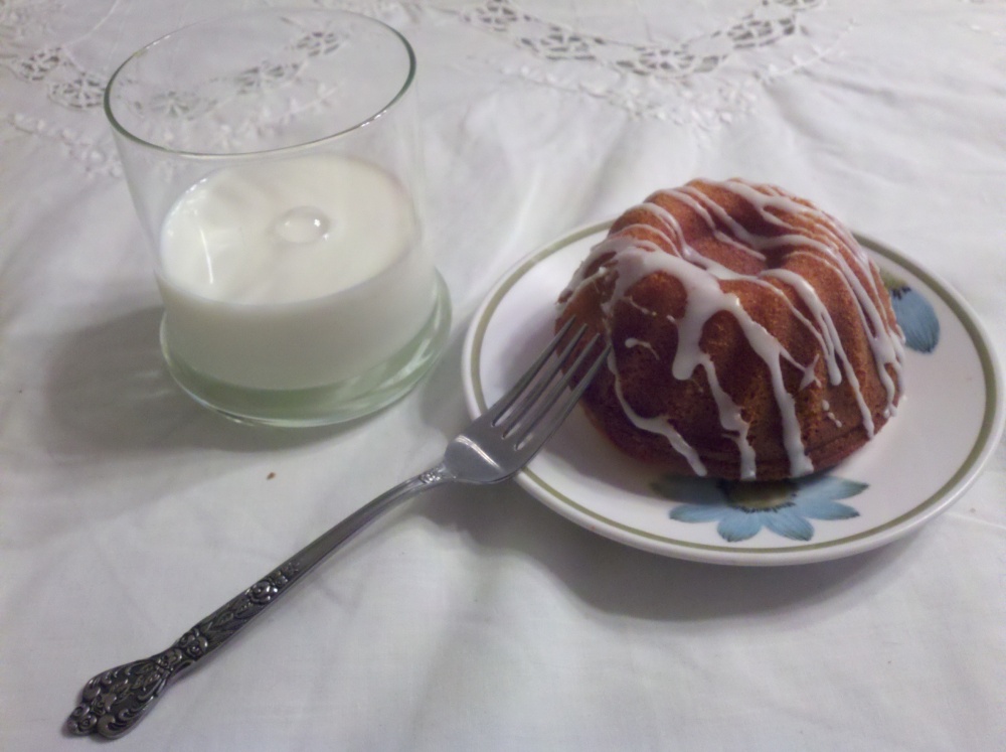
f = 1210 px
In camera coordinates, the glass of milk located at (283, 211) has a depth of 32.9 centimeters.
The distance from the camera to the glass rim is 29.0 centimeters.
The silver fork lies at roughly 31.1 centimeters from the camera.
The estimated depth of the fork handle located at (214, 630) from the camera is 28.4 centimeters.
As for pixel (133, 408) and pixel (831, 623), the farther away is pixel (133, 408).
Relative to the camera, the mini bundt cake located at (737, 334) sits at a depth of 30.5 centimeters.
